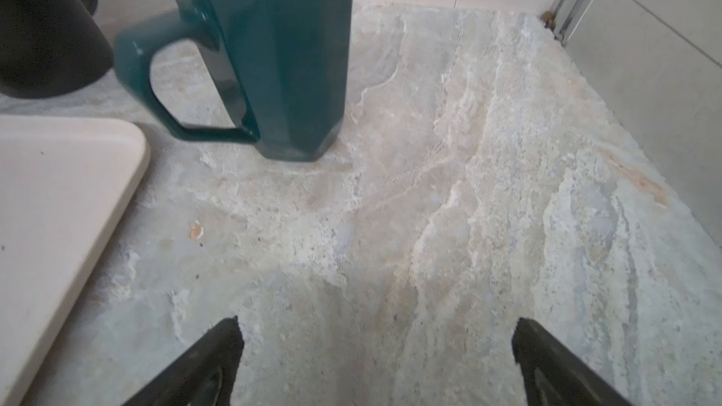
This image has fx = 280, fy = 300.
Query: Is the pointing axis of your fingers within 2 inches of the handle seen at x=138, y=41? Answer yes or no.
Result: No.
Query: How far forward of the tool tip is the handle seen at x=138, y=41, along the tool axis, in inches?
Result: 1.8 inches.
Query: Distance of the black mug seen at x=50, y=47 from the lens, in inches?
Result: 7.9 inches.
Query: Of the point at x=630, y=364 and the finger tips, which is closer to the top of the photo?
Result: The finger tips.
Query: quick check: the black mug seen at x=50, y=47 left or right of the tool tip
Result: Left.
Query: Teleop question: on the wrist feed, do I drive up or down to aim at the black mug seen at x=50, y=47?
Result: Up.
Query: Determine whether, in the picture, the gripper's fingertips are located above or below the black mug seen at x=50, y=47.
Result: Below.
